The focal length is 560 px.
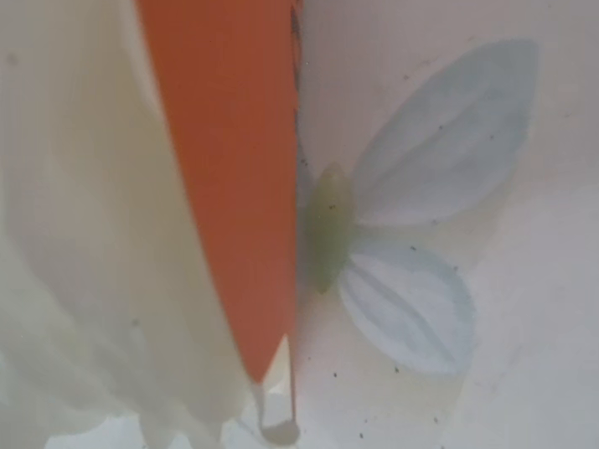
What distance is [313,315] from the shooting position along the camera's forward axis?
0.16 metres

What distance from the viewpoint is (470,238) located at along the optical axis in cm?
15.7

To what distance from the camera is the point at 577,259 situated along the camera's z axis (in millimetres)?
157

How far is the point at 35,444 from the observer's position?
15.7 cm

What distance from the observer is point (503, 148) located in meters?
0.16

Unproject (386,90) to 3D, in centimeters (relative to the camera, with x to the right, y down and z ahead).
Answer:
(2.3, -3.4, 15.5)

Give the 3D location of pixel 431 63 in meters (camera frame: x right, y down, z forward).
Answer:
(0.035, -0.040, 0.155)

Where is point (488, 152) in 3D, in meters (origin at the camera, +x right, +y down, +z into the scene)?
(0.051, -0.018, 0.156)

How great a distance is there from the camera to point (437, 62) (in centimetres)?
15.5

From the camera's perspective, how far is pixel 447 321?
15.8 cm

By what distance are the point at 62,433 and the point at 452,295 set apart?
116mm

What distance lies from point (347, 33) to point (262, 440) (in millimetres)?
108

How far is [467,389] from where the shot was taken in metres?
0.16

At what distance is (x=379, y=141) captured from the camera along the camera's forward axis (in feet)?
0.51

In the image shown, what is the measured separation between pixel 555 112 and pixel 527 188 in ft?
0.07
